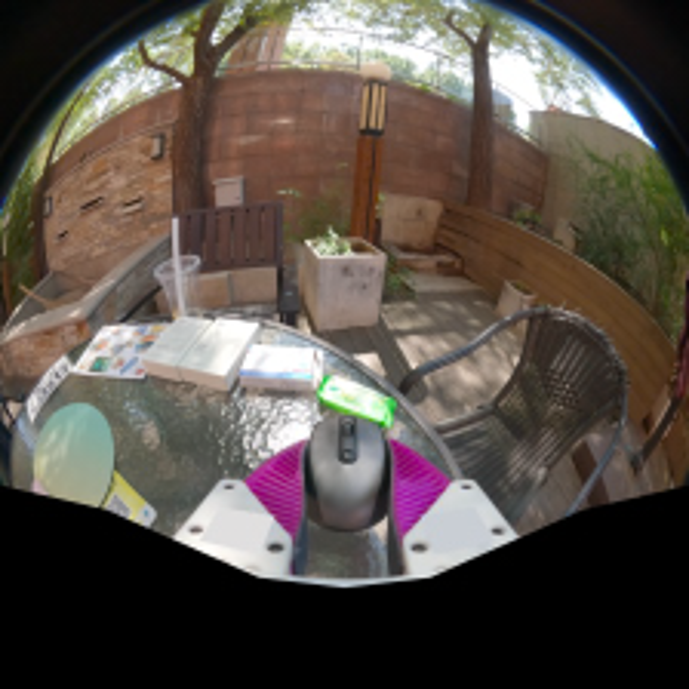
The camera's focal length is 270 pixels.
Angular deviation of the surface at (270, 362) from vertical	88 degrees
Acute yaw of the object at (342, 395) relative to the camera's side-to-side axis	20 degrees
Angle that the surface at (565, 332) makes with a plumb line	16 degrees
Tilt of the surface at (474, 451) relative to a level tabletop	3 degrees
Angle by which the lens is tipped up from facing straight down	54 degrees
